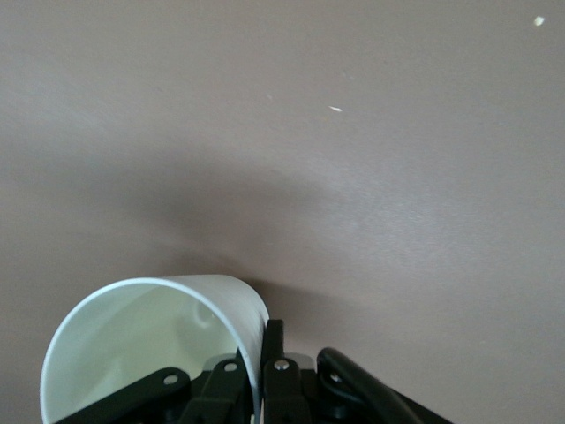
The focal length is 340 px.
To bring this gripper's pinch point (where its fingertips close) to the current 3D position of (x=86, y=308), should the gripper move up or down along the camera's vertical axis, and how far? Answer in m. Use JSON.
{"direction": "up", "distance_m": 0.024}

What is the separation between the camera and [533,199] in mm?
198

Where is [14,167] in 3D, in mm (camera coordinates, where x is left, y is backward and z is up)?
(163, -204, 28)

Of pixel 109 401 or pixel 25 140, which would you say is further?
pixel 25 140

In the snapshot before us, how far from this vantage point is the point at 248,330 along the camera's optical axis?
126mm

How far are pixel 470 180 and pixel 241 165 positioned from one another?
13.4 centimetres

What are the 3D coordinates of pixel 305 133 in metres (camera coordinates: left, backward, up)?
(-0.012, -0.200, 0.047)

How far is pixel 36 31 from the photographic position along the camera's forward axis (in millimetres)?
202

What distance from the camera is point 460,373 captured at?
7.94 inches

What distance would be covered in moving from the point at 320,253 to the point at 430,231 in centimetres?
6.5

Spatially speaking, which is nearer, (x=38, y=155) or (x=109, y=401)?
(x=109, y=401)

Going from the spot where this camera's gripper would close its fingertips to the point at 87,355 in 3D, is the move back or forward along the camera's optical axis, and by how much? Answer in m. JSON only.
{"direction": "back", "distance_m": 0.030}

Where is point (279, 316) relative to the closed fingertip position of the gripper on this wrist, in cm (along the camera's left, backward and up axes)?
(-0.8, -4.0, -0.2)

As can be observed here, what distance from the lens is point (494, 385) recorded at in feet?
0.66

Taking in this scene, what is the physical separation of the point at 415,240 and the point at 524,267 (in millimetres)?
67

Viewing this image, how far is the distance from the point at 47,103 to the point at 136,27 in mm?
70

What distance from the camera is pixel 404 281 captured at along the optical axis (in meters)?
0.20

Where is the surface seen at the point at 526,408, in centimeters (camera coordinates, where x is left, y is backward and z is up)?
(-14.4, -20.1, -11.6)

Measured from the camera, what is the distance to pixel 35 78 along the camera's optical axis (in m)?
0.20

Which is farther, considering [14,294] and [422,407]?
[14,294]

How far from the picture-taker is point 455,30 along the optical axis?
0.645 feet

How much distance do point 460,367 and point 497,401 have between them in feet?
0.10

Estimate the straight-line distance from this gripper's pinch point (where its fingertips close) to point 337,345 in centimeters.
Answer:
6.1

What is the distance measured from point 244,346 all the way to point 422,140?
15.3 cm

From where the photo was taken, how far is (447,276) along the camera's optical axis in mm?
200
